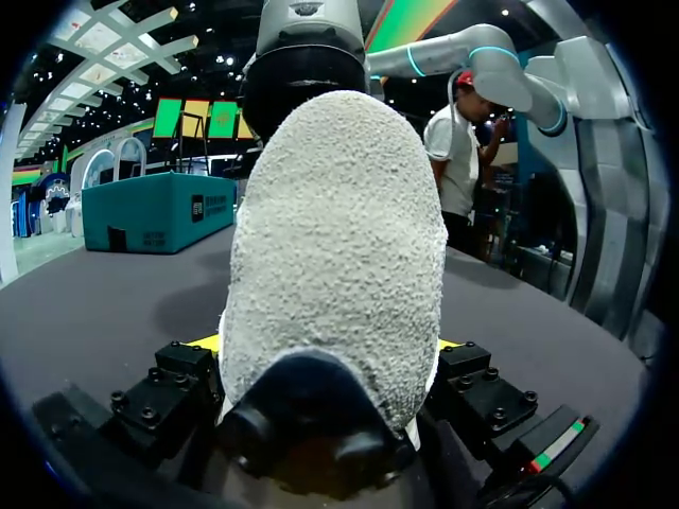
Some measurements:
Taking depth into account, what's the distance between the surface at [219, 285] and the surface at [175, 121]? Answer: 625.5 cm
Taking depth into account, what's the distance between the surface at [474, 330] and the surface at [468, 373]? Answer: 13.8 cm
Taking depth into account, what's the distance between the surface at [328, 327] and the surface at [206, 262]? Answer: 30.9 cm
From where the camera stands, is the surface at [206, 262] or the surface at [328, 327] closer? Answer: The surface at [328, 327]
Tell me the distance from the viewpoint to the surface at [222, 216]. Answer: 55.0 cm
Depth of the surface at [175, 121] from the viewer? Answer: 388.0 cm
